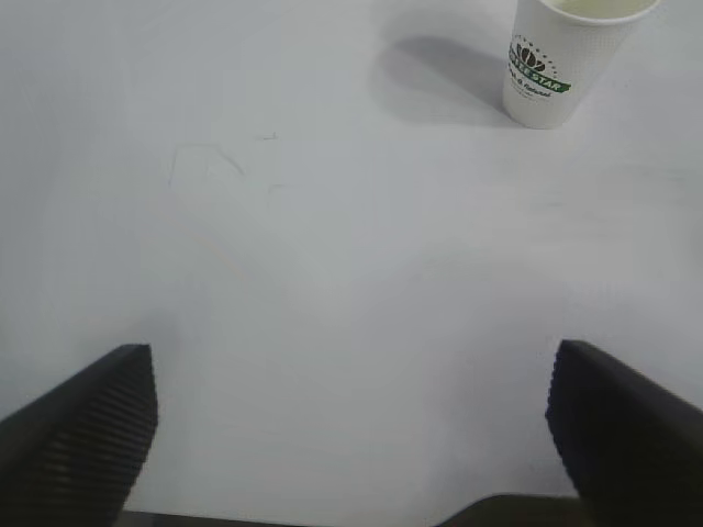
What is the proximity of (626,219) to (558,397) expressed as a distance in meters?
0.30

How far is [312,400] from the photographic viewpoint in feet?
1.11

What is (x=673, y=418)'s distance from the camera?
0.287 feet

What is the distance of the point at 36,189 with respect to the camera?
40.5 centimetres

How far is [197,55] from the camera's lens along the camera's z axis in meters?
0.46

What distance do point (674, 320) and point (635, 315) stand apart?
0.93 inches

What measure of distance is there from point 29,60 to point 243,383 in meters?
0.32

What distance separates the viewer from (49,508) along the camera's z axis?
0.08m

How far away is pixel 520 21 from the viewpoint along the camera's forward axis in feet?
1.12

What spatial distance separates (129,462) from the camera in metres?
0.11

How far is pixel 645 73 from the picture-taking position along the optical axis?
42.7 cm

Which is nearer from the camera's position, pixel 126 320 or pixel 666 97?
pixel 126 320

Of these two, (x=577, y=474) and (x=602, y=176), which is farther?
(x=602, y=176)

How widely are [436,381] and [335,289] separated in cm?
8.6

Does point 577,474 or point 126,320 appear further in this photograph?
point 126,320

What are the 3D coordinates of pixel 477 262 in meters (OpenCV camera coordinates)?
(0.078, 0.009, 0.373)

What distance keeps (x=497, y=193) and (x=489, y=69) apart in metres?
0.11

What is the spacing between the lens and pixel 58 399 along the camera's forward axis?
94 mm

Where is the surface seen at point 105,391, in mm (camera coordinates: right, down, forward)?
(-45, 25, 101)

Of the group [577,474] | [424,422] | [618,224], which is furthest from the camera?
[618,224]

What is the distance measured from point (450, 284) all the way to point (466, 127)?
12.6 centimetres

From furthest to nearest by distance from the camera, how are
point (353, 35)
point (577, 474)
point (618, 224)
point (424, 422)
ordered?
point (353, 35)
point (618, 224)
point (424, 422)
point (577, 474)

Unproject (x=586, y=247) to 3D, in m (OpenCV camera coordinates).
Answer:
(0.150, -0.001, 0.375)
